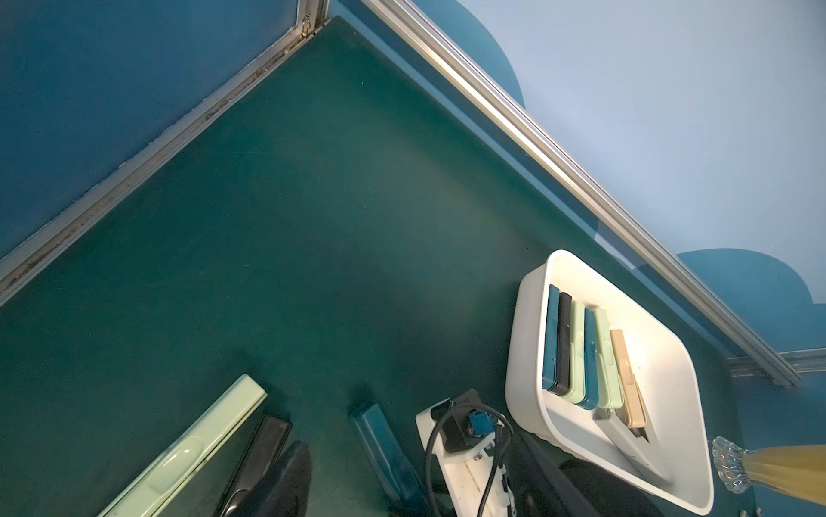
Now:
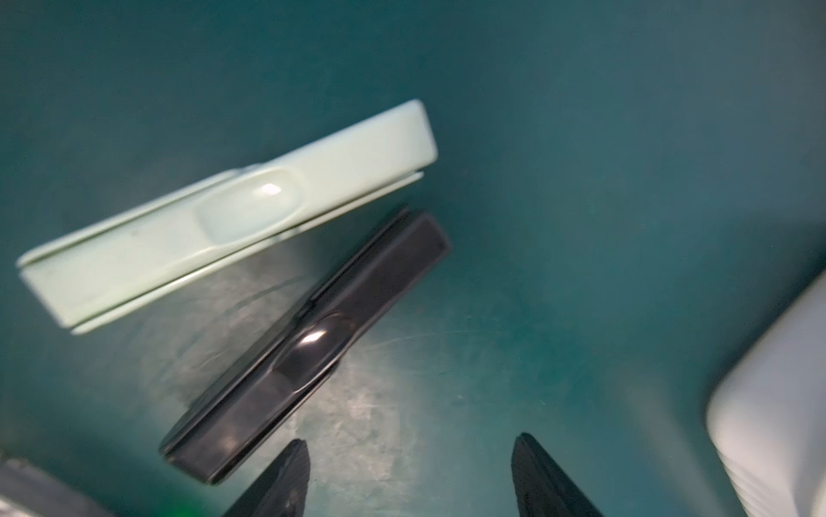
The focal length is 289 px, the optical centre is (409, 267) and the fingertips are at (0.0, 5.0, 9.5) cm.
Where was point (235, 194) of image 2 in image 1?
[167, 464]
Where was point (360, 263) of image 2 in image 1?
[245, 459]
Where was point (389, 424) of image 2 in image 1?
out of view
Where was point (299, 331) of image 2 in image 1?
[221, 512]
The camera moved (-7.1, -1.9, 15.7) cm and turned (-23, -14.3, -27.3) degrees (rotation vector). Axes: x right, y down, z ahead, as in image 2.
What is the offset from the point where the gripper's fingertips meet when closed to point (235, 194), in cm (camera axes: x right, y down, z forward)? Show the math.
Match in image 1: (167, 464)
Lens distortion: small, but non-square pixels can throw off triangulation
Depth ≈ 9.4 cm
Right of the camera ≈ -5.7 cm
Down from the camera ≈ -2.2 cm
From the fingertips = (right, down, depth) - fingertips = (-5.7, -2.2, 9.4) - (0.0, 5.0, 9.5) = (-5.7, -7.2, -0.1) cm
Between the fingers? no
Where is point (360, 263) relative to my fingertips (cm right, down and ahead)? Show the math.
Match in image 1: (245, 459)
Lens distortion: small, but non-square pixels can throw off triangulation
Depth ≈ 11.7 cm
Right of the camera = (x - centre x) × depth / focal length = (360 - 409) × 11.7 / 289 = -2.0 cm
Down from the camera = (y - centre y) × depth / focal length = (263 - 267) × 11.7 / 289 = -0.2 cm
From the fingertips = (right, down, depth) - fingertips = (-2.0, -0.2, 11.7) - (0.0, 5.0, 9.5) = (-2.0, -5.2, 2.2) cm
Between the fingers? no
